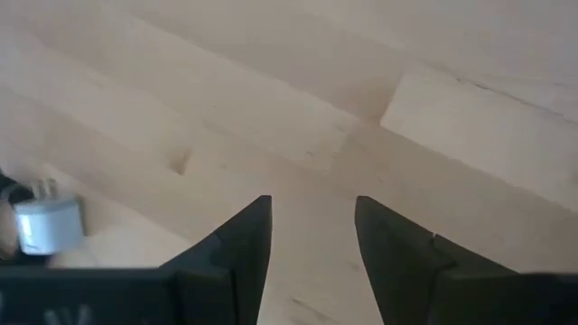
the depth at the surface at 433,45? approx. 17.0 cm
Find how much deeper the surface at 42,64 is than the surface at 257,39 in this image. approx. 4.0 cm
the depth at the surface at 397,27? approx. 17.4 cm
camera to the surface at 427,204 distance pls approx. 18.1 cm
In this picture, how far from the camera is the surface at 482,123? approx. 16.9 cm
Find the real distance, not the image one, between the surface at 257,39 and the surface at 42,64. approx. 18.1 cm
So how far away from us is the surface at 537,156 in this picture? approx. 16.5 cm
